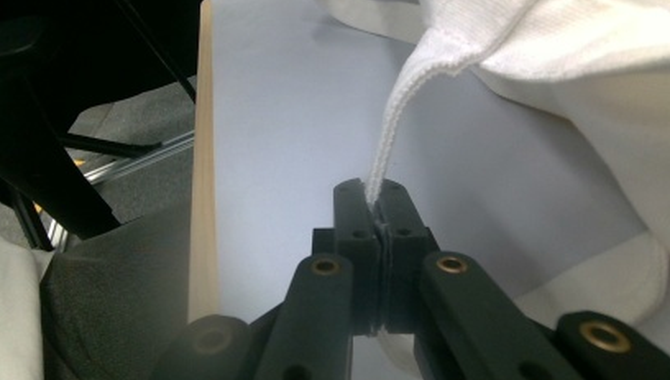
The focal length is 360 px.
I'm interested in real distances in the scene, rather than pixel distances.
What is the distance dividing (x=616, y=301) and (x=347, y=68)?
0.186 meters

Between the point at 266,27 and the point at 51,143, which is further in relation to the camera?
the point at 51,143

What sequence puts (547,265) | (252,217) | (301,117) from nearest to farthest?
1. (547,265)
2. (252,217)
3. (301,117)

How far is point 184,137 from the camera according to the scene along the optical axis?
1.349 m

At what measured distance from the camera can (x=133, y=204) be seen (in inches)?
48.18

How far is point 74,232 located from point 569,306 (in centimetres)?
56.5

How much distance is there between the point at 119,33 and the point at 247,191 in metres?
1.284

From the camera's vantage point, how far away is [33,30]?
0.310 metres

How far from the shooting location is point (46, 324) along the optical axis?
273 mm

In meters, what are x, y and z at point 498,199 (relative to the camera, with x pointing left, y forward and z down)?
(-0.071, 0.155, 0.004)

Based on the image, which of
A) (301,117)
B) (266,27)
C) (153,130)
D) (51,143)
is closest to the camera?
(301,117)

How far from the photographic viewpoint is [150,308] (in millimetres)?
285

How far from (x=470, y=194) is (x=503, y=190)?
0.55 inches

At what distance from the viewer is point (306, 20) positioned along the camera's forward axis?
0.927ft

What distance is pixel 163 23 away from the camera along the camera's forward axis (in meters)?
1.175

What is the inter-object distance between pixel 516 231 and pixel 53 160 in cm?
47.2

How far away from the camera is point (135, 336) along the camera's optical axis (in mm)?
278

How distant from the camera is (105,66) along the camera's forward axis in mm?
1244

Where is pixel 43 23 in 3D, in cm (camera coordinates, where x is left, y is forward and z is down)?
(26.3, 31.8, -15.0)

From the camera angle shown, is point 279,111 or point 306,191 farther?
point 279,111

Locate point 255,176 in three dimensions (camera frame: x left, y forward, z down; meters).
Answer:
(0.044, 0.197, -0.007)

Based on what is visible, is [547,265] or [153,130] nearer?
[547,265]

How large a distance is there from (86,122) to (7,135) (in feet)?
5.031
